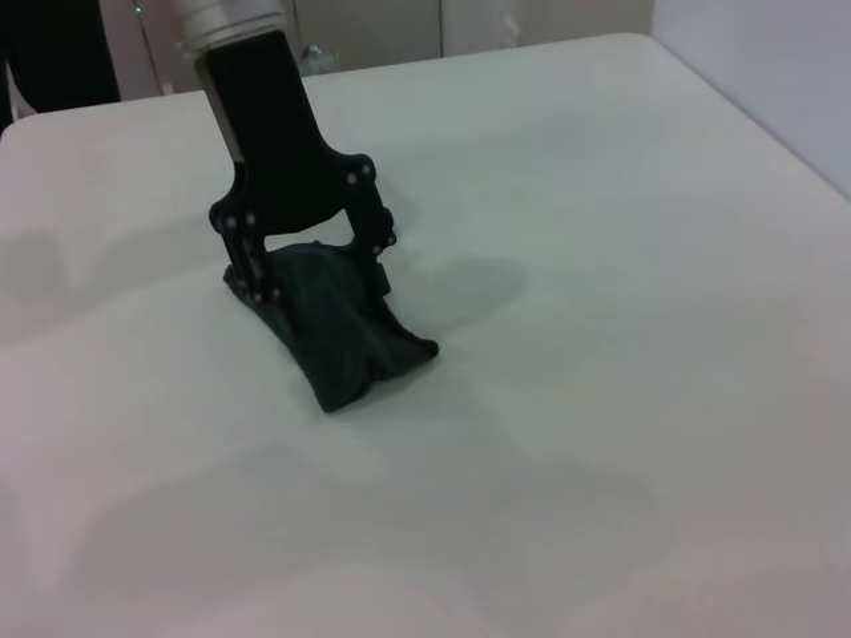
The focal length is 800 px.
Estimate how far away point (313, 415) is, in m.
0.427
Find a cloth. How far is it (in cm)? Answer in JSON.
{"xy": [335, 322], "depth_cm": 45.2}
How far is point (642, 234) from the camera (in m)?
0.541
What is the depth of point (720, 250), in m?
0.526
